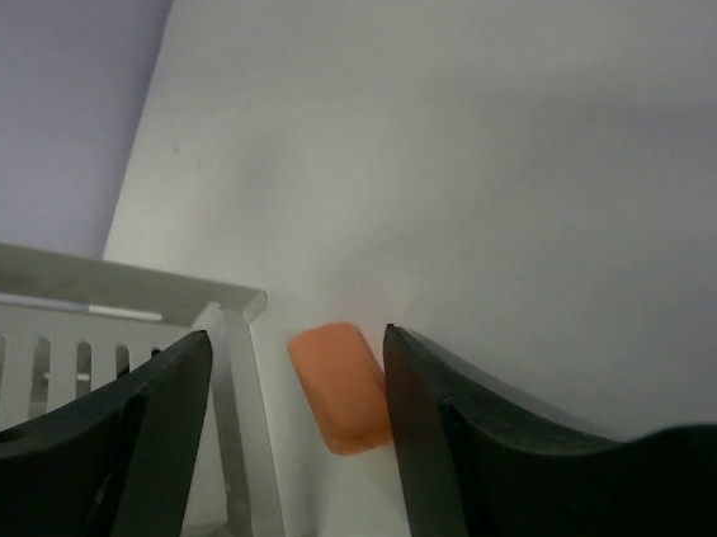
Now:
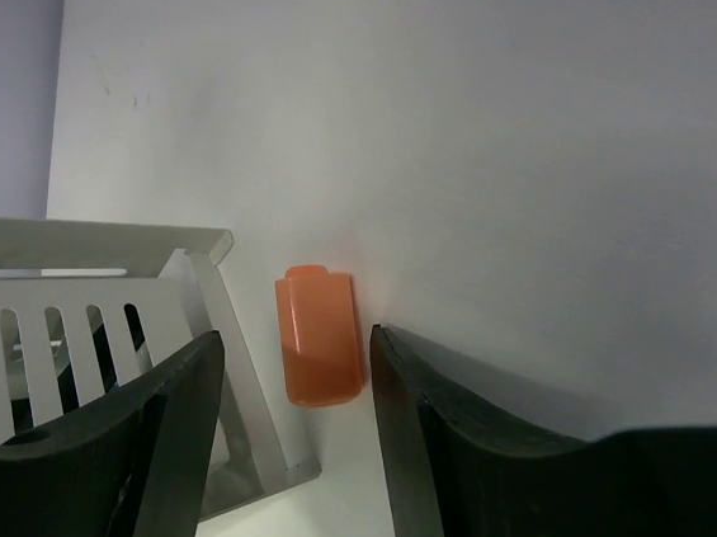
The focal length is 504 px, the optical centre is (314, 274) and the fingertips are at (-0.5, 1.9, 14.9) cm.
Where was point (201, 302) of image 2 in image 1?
[227, 357]
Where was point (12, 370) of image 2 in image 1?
[37, 397]
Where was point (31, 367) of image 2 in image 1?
[52, 395]
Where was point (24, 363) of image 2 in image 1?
[48, 391]
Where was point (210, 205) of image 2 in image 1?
[250, 265]
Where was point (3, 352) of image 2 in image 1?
[31, 377]
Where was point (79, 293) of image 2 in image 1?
[112, 331]
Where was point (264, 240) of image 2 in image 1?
[296, 304]
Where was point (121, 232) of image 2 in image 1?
[162, 280]
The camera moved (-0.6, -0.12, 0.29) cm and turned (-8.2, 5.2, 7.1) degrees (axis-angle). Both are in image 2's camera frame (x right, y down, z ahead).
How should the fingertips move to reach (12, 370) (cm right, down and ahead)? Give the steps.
Same point in image 1: (37, 397)
Lens distortion: small, but there's too little parallax to triangulate reliably
Depth ~ 15.1 cm
Right of the camera ~ -9.2 cm
Down from the camera ~ 2.9 cm
Offset = (right, down, depth) - fingertips = (-9.2, 2.9, 15.1) - (-0.5, 1.9, 14.9) = (-8.7, 1.0, 0.2) cm
Would closing now pinch that exact spot? no
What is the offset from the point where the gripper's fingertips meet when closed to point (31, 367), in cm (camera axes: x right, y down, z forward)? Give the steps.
Same point in image 1: (52, 395)
Lens distortion: small, but there's too little parallax to triangulate reliably
Depth ~ 14.8 cm
Right of the camera = (x - centre x) * depth / focal length = (31 - 314) * 14.8 / 504 = -8.3 cm
Down from the camera = (y - centre y) * depth / focal length = (367 - 274) * 14.8 / 504 = 2.7 cm
Offset = (right, down, depth) - fingertips = (-8.3, 2.7, 14.8) - (-0.5, 1.9, 14.9) = (-7.8, 0.8, -0.1) cm
Would closing now pinch that exact spot? no
